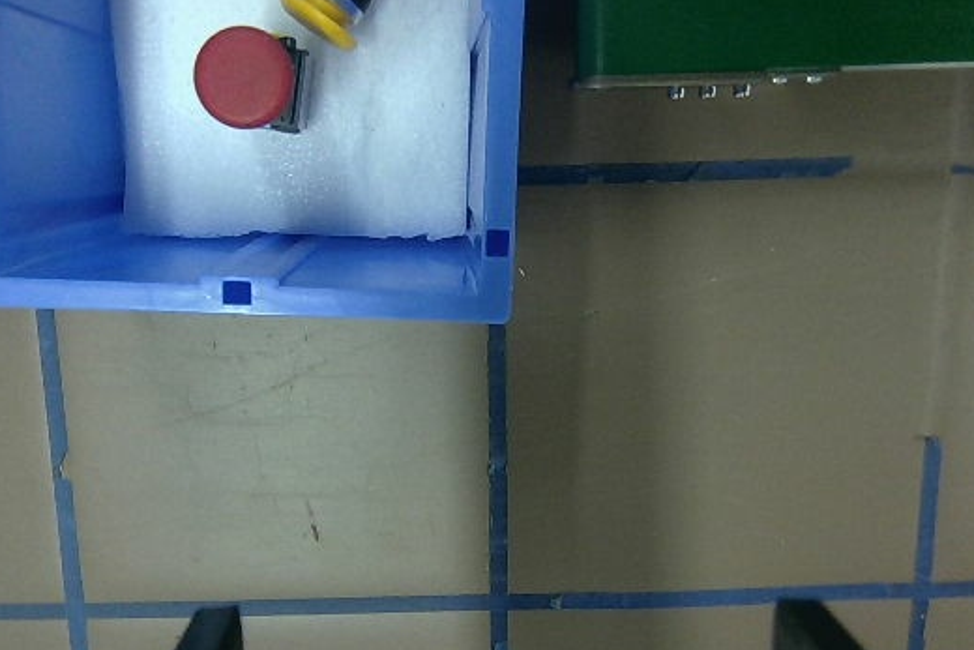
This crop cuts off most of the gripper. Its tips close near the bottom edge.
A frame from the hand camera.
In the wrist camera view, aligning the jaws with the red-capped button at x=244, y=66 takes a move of 8.6 cm left and 13.2 cm up.
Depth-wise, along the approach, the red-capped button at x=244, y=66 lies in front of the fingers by 18.6 cm.
